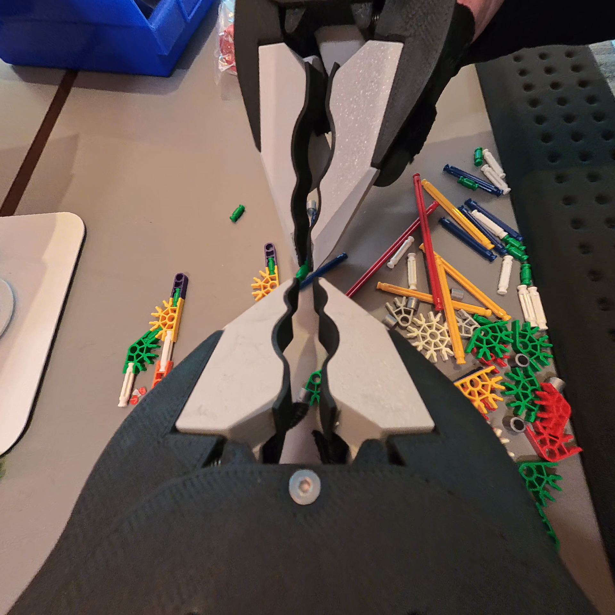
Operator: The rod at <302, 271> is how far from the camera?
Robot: About 155mm
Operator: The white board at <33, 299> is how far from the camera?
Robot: About 236mm
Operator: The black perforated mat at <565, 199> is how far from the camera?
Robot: About 206mm
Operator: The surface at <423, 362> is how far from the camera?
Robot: About 82mm
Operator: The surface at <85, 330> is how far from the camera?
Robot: About 226mm
